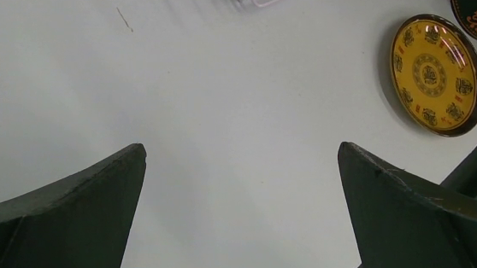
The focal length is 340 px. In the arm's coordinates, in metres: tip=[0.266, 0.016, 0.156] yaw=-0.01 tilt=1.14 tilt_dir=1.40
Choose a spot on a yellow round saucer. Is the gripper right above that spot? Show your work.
Yellow round saucer: at (438, 76)
Spot straight below the gripper: (187, 170)
Offset right in the picture ≈ 0.307 m
Offset up in the picture ≈ 0.118 m
Picture right, in the arm's axes = (cos(yaw), sin(yaw)) = (cos(-0.01), sin(-0.01)) = (1.000, -0.010)
Picture up, in the arm's axes = (-sin(yaw), cos(yaw)) = (0.010, 1.000)
Move = offset right × picture right + offset up × picture up = 0.307 × (1.000, -0.010) + 0.118 × (0.010, 1.000) = (0.308, 0.115) m
Target = tip + move = (0.266, 0.016) + (0.308, 0.115) = (0.574, 0.131) m
Distance to move = √(0.308² + 0.115²) = 0.329 m
Lined up (within 0.02 m)? 0.329 ≥ 0.02, so no
